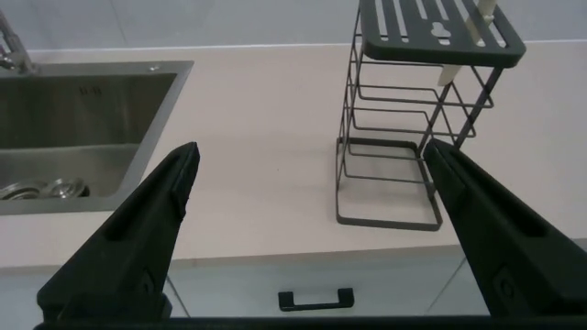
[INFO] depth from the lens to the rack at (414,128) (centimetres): 45.7
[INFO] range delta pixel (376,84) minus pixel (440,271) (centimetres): 19.0
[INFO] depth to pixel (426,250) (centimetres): 30.1
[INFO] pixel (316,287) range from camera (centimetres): 36.8
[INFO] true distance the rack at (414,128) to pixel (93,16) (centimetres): 69.7
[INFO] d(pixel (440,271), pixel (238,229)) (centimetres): 26.0
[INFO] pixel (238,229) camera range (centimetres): 31.2
